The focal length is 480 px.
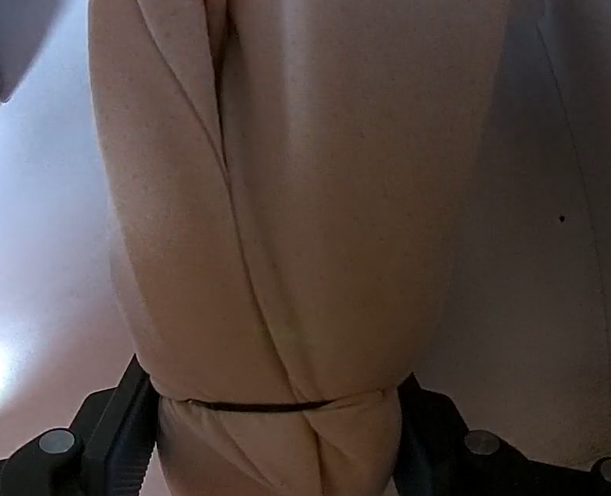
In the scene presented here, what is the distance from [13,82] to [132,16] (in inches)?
5.18

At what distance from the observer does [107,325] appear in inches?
6.88

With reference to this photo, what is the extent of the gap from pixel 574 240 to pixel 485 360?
1.97 inches

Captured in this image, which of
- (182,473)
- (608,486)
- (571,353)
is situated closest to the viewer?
(608,486)

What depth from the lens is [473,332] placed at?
15.4 centimetres

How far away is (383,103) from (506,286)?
0.328 feet

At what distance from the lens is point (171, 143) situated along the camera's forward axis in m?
0.07

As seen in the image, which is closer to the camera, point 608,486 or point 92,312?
point 608,486

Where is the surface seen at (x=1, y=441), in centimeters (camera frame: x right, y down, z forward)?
(-16.3, 11.1, 21.0)

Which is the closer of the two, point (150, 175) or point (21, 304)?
point (150, 175)

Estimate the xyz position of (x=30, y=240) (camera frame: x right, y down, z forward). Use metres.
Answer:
(-0.111, -0.002, 0.174)

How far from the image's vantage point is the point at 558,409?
0.498 feet

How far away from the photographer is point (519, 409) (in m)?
0.15

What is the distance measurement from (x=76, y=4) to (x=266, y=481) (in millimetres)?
167

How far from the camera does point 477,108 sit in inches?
2.94

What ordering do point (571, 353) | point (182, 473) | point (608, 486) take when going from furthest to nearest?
point (571, 353)
point (182, 473)
point (608, 486)

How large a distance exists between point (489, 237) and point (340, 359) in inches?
3.42

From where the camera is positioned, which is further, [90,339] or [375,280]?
[90,339]

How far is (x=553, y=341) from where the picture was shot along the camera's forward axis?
0.485 ft

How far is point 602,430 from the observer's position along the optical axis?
0.488ft

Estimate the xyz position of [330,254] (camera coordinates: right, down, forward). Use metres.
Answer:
(0.004, 0.001, 0.075)

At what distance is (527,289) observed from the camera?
14.6 cm

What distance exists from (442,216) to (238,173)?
3.4 cm
